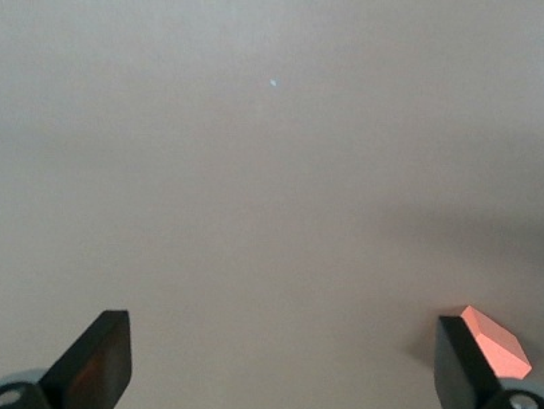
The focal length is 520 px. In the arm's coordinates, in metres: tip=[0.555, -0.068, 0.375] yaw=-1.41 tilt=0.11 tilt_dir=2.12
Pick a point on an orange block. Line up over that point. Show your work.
Orange block: pixel (501, 347)
Spot straight below the gripper: (343, 157)
Offset right in the picture ~ 0.152 m
Offset up in the picture ~ -0.176 m
Picture right, in the arm's axes = (cos(yaw), sin(yaw)) = (cos(-1.41), sin(-1.41)) = (0.160, -0.987)
Picture up, in the arm's axes = (-sin(yaw), cos(yaw)) = (0.987, 0.160)
Move = offset right * picture right + offset up * picture up = 0.152 * (0.160, -0.987) + (-0.176) * (0.987, 0.160) = (-0.149, -0.178) m
New position = tip + move = (0.555, -0.068) + (-0.149, -0.178) = (0.406, -0.246) m
Length of the move = sqrt((-0.149)**2 + (-0.178)**2) = 0.232 m
Already lined up (within 0.02 m)? 0.232 >= 0.02, so no
